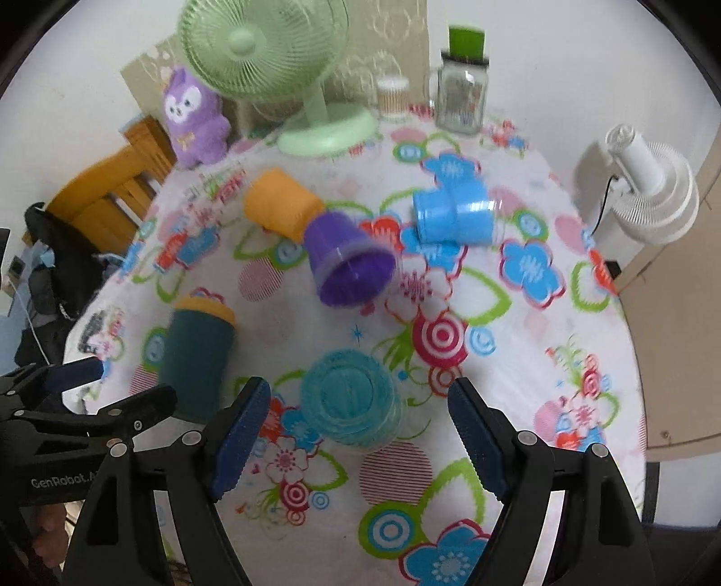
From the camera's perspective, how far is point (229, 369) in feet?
0.809

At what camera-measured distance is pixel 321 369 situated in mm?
154

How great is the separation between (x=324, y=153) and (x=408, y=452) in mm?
398

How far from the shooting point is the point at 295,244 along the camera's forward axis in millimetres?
299

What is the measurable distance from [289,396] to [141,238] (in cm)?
40.3

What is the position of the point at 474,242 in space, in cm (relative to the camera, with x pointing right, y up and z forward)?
(11.3, 6.4, 24.7)

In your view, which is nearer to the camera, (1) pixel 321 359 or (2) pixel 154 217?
(1) pixel 321 359

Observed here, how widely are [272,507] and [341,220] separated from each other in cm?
26.3

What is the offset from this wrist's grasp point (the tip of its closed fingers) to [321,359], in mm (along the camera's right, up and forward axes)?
(-22, 7, 27)

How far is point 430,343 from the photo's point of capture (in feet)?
0.767

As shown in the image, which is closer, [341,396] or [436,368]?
[341,396]

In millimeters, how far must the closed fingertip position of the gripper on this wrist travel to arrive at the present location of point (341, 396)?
24

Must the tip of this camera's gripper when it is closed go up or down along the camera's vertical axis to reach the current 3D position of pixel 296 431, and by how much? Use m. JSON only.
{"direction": "down", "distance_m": 0.067}

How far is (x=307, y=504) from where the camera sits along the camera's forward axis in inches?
7.35

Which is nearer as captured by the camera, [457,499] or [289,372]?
[457,499]

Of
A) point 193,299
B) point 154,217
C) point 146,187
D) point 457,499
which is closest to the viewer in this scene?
point 457,499

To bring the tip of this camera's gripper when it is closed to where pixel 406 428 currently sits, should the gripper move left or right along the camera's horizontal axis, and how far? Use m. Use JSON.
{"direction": "right", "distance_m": 0.037}

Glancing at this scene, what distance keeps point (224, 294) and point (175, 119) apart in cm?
37.4

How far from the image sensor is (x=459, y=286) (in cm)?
25.3

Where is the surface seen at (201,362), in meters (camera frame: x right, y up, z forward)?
(-0.132, -0.046, 0.205)

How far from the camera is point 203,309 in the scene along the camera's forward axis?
21.5cm

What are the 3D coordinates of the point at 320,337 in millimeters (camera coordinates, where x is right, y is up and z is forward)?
(-34, -26, 249)

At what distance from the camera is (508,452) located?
66 millimetres

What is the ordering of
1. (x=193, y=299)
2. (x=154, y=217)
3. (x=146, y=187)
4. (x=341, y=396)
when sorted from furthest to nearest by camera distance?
(x=146, y=187), (x=154, y=217), (x=193, y=299), (x=341, y=396)

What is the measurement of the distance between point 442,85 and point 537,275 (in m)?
0.308

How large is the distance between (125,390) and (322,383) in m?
0.299

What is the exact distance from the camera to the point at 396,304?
25.4 cm
